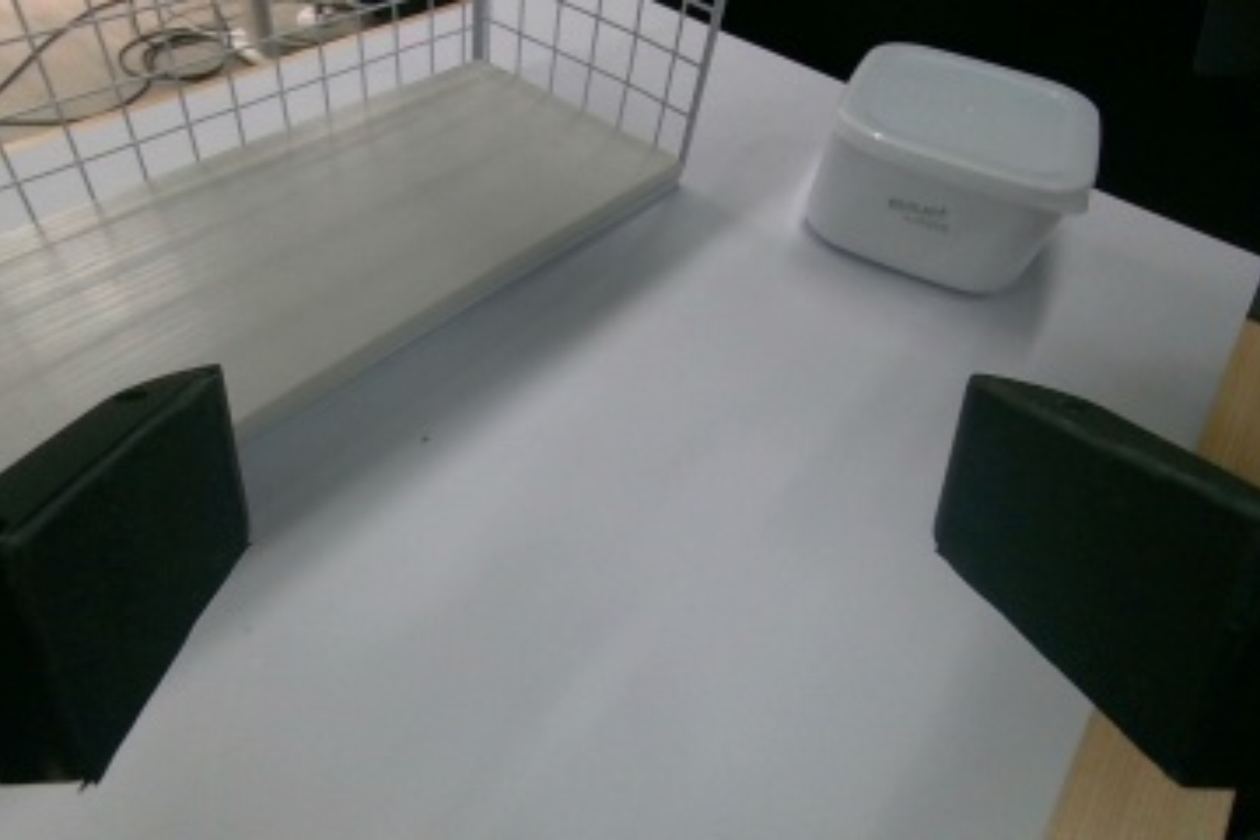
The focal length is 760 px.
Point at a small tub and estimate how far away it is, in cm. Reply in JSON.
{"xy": [957, 166], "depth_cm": 32.6}
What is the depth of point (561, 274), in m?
0.349
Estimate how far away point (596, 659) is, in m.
0.229
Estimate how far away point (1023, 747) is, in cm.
22.3
